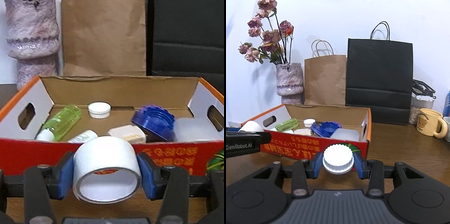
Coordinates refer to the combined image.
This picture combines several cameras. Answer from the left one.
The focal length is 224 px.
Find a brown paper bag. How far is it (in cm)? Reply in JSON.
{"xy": [103, 28], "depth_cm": 50.4}
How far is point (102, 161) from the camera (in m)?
0.125
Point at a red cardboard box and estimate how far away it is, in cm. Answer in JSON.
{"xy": [49, 156], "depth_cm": 22.7}
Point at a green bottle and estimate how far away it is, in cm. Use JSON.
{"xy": [64, 123], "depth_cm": 34.8}
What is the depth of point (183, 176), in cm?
9.2
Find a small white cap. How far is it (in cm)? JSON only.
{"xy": [99, 109], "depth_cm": 41.3}
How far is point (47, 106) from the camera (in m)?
0.421
